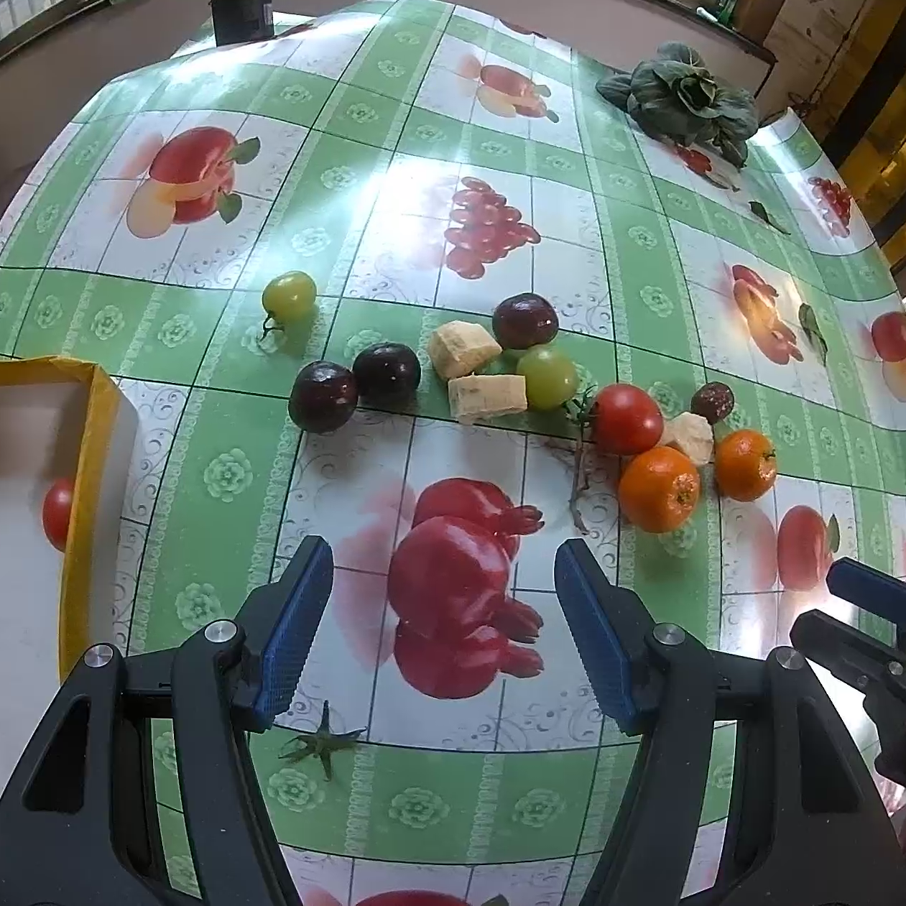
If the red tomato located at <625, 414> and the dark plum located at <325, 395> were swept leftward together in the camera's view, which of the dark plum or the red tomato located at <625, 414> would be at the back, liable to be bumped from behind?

the red tomato

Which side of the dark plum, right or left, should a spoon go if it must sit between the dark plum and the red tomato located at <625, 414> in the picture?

right

